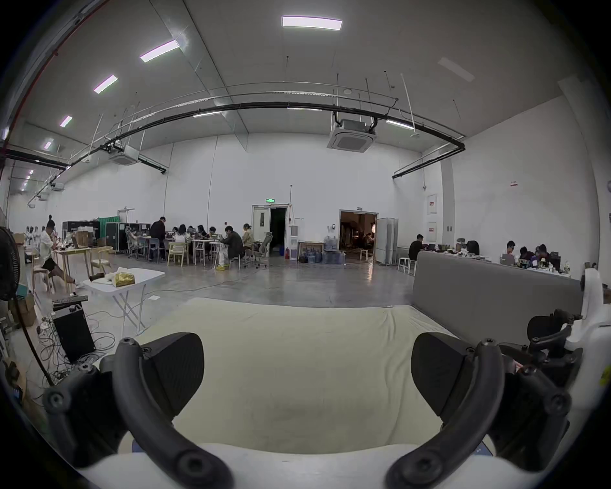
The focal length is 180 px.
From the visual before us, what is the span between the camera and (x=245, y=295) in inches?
118.86

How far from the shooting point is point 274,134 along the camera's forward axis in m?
6.857

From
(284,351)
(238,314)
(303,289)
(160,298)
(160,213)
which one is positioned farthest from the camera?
(160,213)

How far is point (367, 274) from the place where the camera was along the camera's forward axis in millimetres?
5166

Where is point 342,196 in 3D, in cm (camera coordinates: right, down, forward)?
(151.2, -195.9, 720.5)

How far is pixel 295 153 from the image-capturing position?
697.3 cm

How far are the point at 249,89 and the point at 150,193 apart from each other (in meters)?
6.698

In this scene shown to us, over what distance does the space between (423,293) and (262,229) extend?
6.465m

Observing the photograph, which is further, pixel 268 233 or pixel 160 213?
pixel 160 213

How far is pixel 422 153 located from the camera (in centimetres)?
710.8

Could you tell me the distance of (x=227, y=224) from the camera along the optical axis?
6988 mm

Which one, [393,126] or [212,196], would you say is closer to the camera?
[393,126]

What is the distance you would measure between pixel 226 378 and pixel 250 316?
64.4 centimetres

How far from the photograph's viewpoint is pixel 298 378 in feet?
2.159

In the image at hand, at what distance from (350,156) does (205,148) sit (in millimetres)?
6369

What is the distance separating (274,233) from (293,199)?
61.82 inches

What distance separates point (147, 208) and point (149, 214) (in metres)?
0.353

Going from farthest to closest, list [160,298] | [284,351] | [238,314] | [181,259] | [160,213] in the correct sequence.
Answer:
1. [160,213]
2. [181,259]
3. [160,298]
4. [238,314]
5. [284,351]

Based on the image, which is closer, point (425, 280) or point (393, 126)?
point (425, 280)

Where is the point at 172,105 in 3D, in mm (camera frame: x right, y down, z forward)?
(-4197, -4377, 3669)

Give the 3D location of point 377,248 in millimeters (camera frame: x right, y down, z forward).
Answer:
(2889, 176, 7013)

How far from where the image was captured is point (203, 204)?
686.3 centimetres

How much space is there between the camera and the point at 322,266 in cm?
615.7
